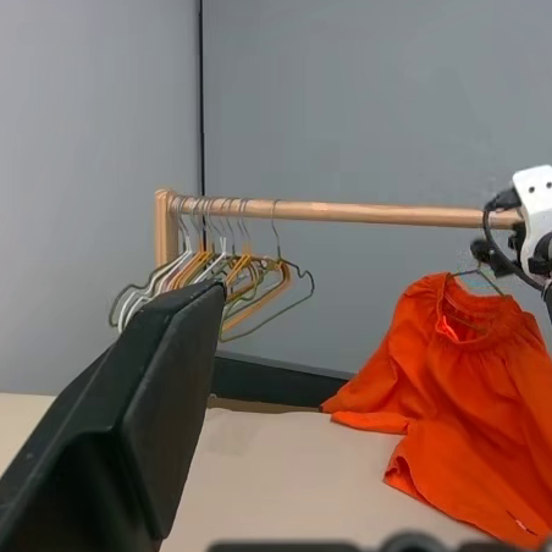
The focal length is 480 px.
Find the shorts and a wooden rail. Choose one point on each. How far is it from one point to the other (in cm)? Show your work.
Shorts: pixel (468, 398), depth ~ 64.0 cm
Wooden rail: pixel (376, 213), depth ~ 67.7 cm
Offset across the image ~ 28.1 cm
Depth offset = 67.7 - 64.0 = 3.7 cm
Total distance = sqrt(offset across the image**2 + depth offset**2) = sqrt(28.1**2 + 3.7**2) = 28.3 cm
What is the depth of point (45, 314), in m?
0.906
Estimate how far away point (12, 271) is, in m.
0.820
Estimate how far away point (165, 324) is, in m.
0.076
